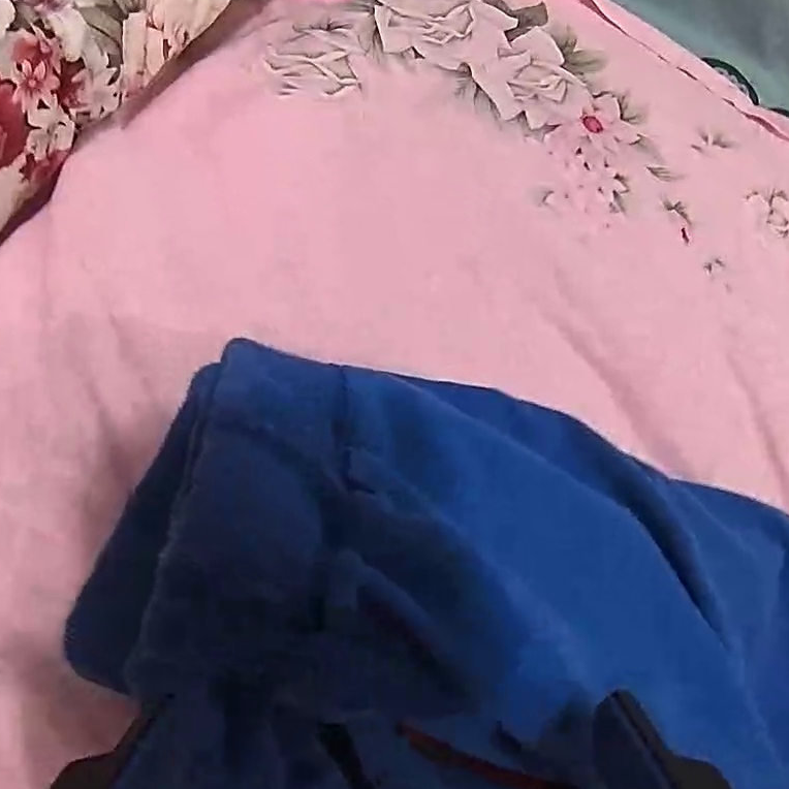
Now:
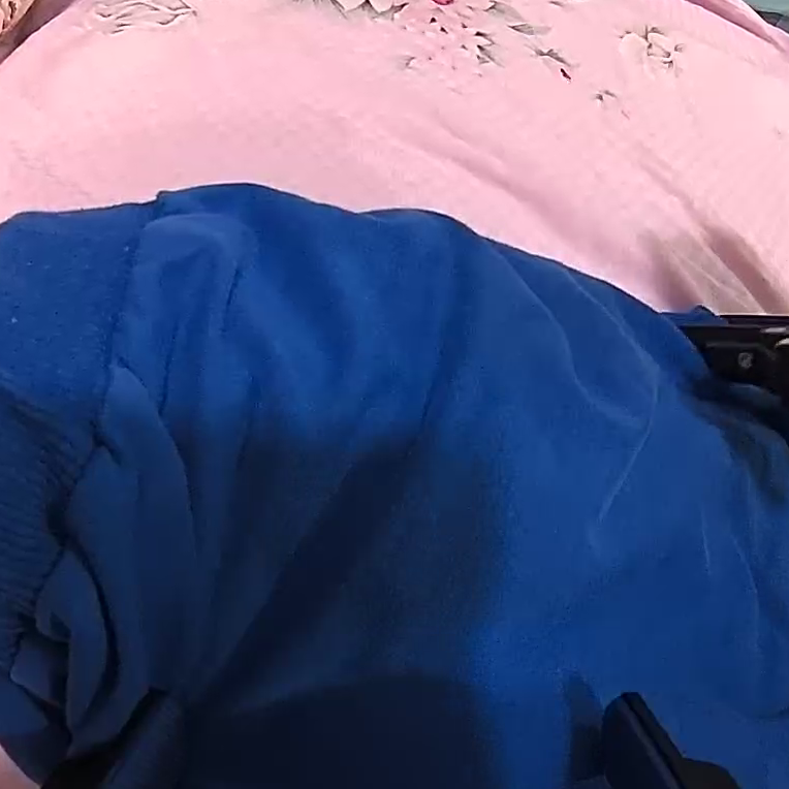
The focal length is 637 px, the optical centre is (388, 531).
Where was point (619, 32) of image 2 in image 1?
[747, 191]
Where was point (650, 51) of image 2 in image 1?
[770, 217]
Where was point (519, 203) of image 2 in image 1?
[606, 386]
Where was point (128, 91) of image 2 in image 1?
[285, 173]
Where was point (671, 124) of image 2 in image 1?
[767, 304]
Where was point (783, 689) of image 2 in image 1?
out of view
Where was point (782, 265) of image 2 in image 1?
out of view
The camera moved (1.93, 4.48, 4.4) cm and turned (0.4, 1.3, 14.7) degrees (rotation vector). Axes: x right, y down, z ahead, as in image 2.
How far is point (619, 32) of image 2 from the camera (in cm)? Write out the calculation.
Match in image 1: (747, 191)
Lens distortion: too large to triangulate
Depth by eye ≈ 31.0 cm
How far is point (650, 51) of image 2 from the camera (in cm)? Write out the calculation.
Match in image 1: (770, 217)
Lens distortion: too large to triangulate
Depth by eye ≈ 31.2 cm
